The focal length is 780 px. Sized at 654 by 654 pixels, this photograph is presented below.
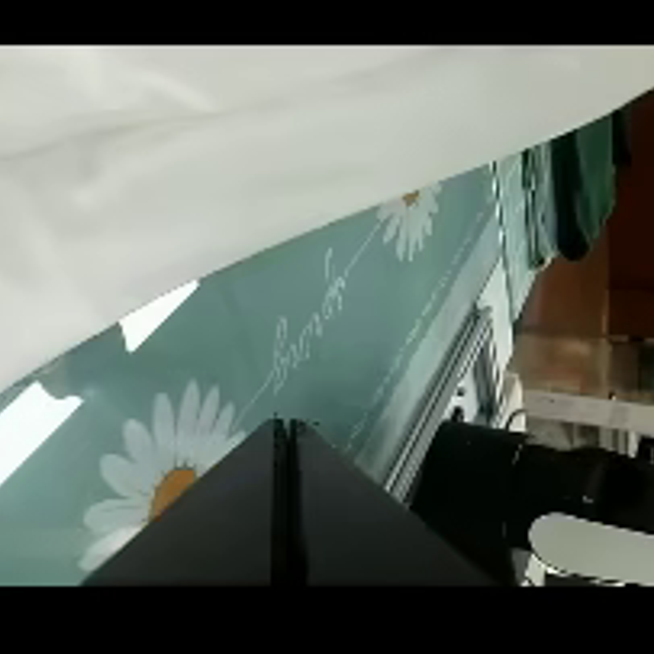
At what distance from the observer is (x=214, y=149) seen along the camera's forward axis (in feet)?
1.192

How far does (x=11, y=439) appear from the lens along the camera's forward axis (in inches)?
10.94

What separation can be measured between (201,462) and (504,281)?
1.732 feet

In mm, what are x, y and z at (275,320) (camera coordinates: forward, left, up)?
(431, 29, 4)

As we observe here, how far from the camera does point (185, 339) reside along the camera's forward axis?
363mm

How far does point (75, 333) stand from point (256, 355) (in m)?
0.132

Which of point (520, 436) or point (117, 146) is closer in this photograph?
point (117, 146)

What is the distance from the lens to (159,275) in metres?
0.340

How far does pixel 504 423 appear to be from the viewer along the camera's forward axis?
86.4 centimetres

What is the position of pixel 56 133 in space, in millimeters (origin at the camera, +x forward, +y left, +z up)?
(281, 99, 71)

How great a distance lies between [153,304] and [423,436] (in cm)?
34.3

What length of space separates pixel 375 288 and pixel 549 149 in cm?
45.8

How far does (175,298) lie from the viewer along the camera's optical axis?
1.159 ft

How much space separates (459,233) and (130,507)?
1.440 feet

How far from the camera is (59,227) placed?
28.6cm

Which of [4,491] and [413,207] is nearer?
[4,491]

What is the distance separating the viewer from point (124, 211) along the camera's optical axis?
316 mm

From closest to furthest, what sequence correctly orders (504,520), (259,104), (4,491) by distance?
(4,491) → (259,104) → (504,520)

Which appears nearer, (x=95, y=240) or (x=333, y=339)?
(x=95, y=240)

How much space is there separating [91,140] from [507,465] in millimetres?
430

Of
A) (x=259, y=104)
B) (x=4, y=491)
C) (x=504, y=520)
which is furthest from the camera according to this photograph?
(x=504, y=520)

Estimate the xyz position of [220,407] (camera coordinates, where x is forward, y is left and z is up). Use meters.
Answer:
(0.392, 0.054, -0.041)

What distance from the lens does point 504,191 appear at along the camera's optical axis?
2.630 feet
